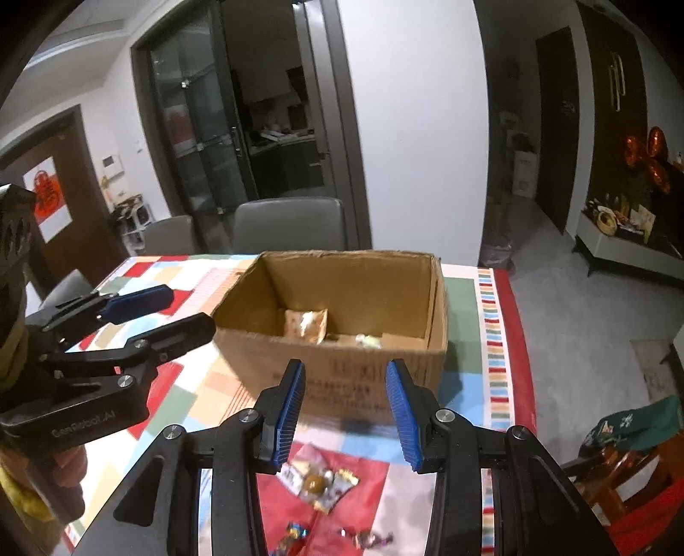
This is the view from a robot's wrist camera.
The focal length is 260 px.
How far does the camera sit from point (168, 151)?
About 1445 mm
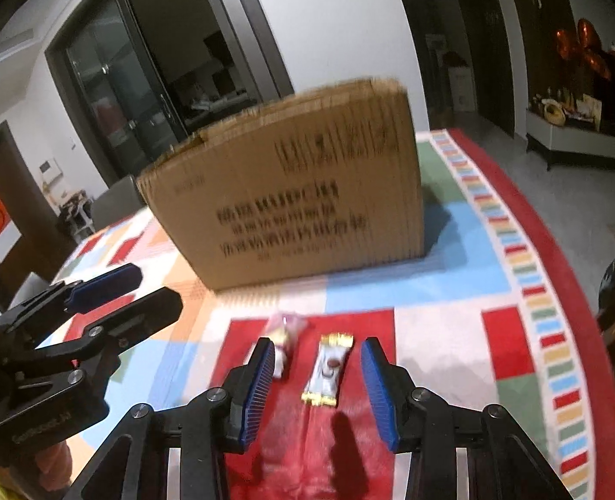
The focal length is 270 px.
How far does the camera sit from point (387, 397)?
About 75 mm
